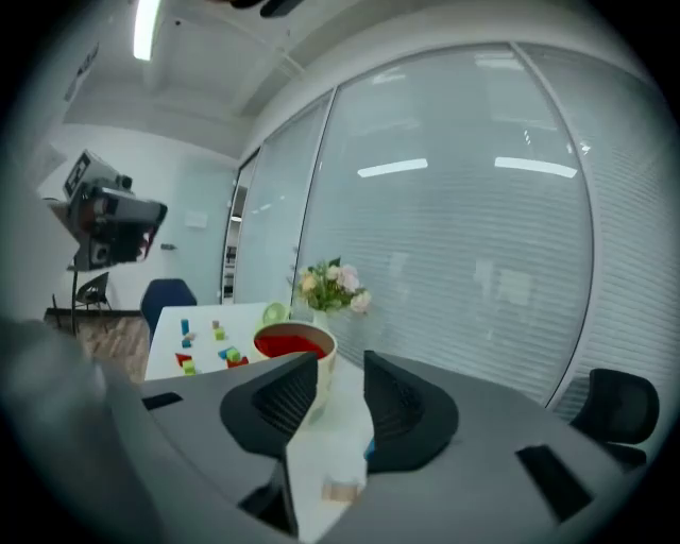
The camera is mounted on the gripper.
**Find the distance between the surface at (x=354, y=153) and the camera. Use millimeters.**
Around 624 millimeters.

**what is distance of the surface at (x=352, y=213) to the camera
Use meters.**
The surface at (x=352, y=213) sits about 0.614 meters away.

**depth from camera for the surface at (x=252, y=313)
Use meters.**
About 0.777 meters from the camera.

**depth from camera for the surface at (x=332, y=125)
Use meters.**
About 0.736 meters from the camera.

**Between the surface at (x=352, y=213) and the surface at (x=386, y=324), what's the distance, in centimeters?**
Roughly 43.4 centimeters.

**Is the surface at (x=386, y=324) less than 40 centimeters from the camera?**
No.

